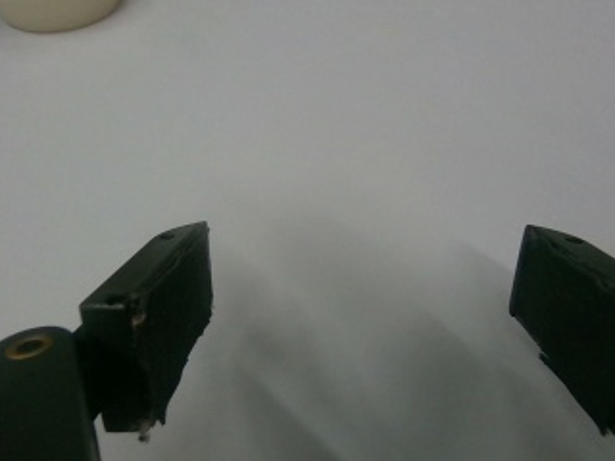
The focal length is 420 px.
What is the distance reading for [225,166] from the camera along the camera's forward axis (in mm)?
162

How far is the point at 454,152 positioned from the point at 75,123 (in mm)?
157

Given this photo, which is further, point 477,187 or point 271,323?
point 477,187

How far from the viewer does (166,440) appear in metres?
0.107

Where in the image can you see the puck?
(54,10)

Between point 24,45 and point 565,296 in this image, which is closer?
point 565,296

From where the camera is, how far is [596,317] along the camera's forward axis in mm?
71

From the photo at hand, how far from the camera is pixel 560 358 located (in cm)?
8.0

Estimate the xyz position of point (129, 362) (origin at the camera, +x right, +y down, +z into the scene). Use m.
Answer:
(-0.028, 0.021, 0.067)

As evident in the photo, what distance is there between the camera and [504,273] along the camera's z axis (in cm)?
13.3

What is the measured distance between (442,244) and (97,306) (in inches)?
4.24

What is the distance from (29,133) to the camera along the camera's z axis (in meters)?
0.174

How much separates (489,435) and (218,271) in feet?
0.295

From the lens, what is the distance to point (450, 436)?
4.15 inches

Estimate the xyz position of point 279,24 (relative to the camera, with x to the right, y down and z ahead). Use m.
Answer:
(-0.015, -0.110, 0.223)

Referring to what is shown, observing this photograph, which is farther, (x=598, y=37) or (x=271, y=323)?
(x=598, y=37)

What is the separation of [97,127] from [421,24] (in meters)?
0.170

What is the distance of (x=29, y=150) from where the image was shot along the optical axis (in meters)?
0.168
